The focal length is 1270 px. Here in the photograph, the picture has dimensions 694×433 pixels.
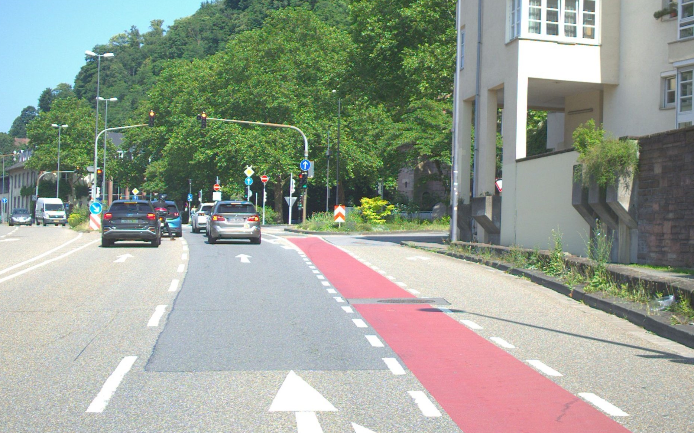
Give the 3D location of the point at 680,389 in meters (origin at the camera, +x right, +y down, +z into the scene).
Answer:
(2.69, 1.38, 10.26)

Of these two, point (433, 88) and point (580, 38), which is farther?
point (433, 88)

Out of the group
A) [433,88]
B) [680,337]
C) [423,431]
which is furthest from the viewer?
[433,88]

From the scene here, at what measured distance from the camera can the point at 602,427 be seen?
27.6ft

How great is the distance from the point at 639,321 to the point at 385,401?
7.38 m

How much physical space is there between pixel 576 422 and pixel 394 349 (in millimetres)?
4263

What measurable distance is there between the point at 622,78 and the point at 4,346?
3093cm

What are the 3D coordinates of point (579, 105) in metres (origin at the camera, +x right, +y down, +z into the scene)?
(8.26, -3.93, 45.30)

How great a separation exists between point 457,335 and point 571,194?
70.5 feet

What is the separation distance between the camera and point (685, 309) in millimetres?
15196

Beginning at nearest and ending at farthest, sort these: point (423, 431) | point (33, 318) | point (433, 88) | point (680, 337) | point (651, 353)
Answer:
point (423, 431) → point (651, 353) → point (680, 337) → point (33, 318) → point (433, 88)

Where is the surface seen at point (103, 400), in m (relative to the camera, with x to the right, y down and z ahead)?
(-1.79, 1.34, 9.33)

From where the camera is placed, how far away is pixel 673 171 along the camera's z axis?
28.1m

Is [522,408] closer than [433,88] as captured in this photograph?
Yes

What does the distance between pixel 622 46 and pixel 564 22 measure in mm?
2093

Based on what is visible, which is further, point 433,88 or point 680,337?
point 433,88

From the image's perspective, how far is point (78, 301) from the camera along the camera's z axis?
18.7 m

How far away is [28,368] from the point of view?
11.1 meters

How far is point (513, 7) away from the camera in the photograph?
136 feet

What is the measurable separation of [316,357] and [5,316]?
5758 millimetres

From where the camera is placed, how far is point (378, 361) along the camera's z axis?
11719 mm

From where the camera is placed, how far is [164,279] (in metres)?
24.1

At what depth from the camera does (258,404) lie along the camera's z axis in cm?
933
